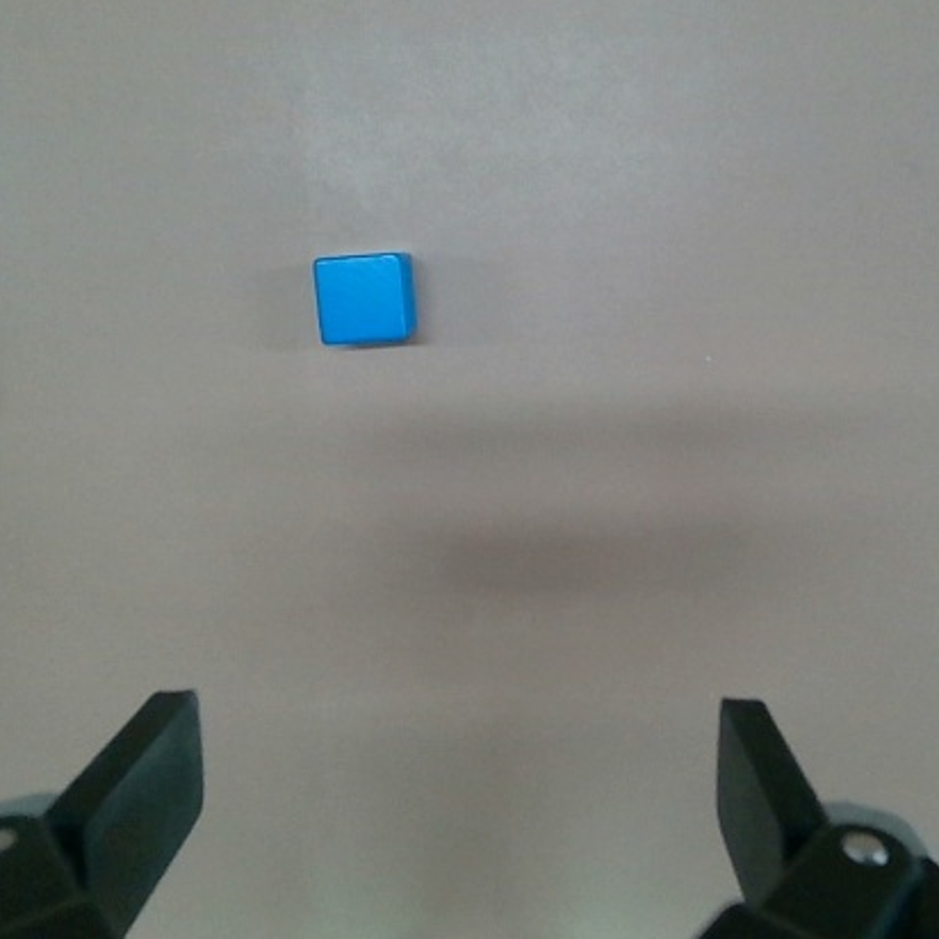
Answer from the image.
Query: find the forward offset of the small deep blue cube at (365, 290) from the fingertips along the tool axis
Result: 35.3 centimetres.
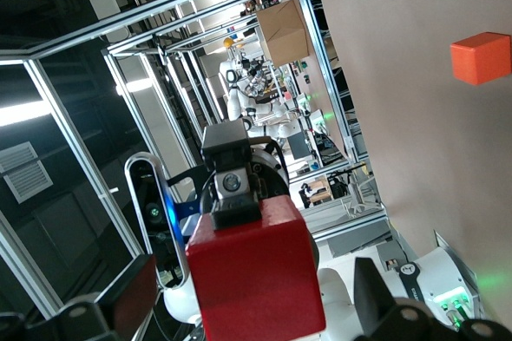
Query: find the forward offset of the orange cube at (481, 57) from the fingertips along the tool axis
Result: 25.8 centimetres.
